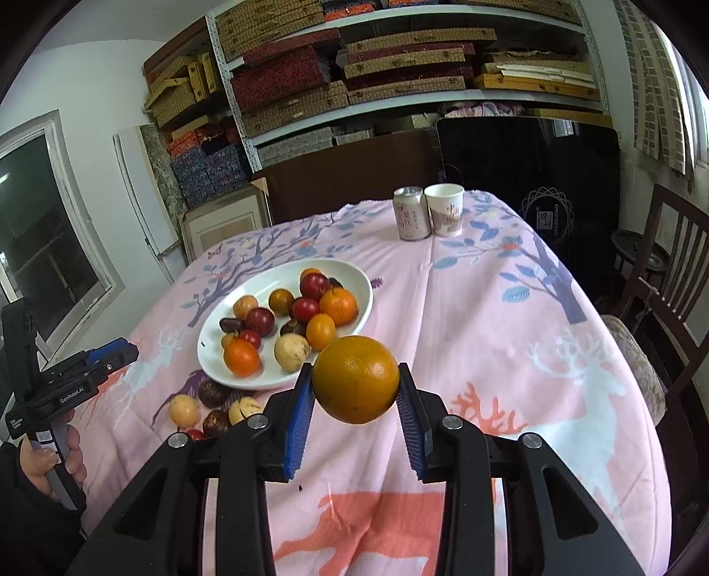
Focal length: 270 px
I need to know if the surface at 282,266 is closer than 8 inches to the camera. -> no
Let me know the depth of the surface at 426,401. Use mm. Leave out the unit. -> 89
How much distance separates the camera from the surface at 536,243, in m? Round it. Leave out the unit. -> 0.36
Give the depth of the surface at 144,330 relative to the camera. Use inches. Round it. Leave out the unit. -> 19
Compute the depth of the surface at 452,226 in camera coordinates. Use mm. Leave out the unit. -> 460
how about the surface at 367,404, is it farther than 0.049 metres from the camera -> yes
